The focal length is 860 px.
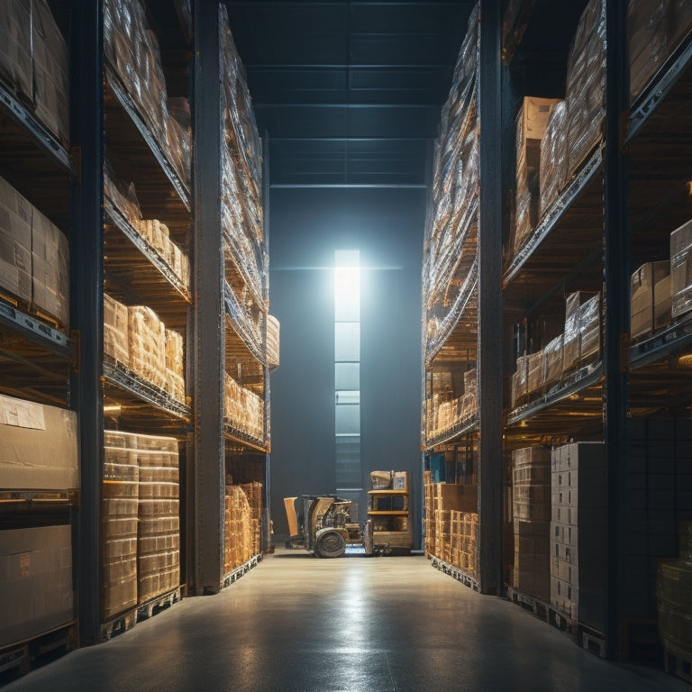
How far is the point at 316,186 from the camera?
20.0m

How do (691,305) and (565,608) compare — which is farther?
(565,608)

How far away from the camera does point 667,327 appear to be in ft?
16.5

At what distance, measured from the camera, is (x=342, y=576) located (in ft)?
40.0

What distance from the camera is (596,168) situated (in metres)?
5.90

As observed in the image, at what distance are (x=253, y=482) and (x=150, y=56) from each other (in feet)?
26.3

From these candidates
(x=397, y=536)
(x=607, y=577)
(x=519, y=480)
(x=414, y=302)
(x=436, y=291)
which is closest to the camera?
(x=607, y=577)

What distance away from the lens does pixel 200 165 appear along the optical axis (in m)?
9.91

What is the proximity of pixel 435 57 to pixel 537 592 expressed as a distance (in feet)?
32.3

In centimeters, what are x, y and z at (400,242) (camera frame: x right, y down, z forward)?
(138, -261, 2177)

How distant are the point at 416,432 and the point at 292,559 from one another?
6424 mm

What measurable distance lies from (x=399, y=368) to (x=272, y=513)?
4.81 metres

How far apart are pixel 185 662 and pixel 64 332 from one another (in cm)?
233

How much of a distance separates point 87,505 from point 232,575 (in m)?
5.15

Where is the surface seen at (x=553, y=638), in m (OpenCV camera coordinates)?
(1.56, 2.19, 6.44)

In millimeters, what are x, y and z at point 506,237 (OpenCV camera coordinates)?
(1793, -1211, 9586)

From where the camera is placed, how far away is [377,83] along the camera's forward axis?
15641 millimetres

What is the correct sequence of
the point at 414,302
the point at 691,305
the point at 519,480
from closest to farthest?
the point at 691,305
the point at 519,480
the point at 414,302

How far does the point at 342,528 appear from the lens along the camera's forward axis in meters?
17.0

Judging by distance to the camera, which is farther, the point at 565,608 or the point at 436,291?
the point at 436,291

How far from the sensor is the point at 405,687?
477 cm

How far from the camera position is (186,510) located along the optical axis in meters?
9.37

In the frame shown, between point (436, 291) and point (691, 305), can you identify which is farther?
point (436, 291)
